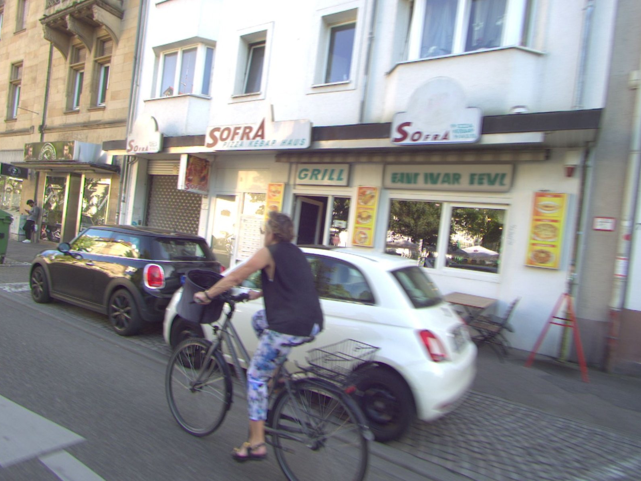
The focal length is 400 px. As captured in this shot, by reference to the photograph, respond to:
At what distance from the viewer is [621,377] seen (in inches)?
228

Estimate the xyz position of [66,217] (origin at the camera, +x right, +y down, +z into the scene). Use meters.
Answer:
(-9.70, -0.85, 14.88)

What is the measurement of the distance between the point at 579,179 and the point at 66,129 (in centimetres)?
1667

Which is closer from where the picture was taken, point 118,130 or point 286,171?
point 286,171

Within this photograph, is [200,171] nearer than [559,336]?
No

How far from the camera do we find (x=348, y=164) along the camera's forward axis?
8.73m

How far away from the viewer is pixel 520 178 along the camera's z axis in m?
6.96

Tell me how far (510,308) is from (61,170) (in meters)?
15.4

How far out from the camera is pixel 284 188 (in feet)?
30.9

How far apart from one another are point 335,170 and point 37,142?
14463mm

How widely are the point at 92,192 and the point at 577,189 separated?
15005 millimetres

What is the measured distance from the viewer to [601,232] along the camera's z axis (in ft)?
20.4

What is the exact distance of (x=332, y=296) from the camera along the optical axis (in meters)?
2.45

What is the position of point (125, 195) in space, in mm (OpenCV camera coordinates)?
(-6341, -1411, 12756)

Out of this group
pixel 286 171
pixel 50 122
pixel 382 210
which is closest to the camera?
pixel 382 210

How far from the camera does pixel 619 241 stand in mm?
6097

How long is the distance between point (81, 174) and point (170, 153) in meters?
6.89

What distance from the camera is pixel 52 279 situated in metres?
6.18

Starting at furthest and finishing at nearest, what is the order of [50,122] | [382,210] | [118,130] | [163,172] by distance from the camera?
[50,122] → [118,130] → [163,172] → [382,210]

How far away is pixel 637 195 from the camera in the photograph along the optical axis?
6030 millimetres

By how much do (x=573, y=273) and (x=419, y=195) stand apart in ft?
9.49

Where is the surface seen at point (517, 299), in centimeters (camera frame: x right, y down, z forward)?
(335, 96, 678)
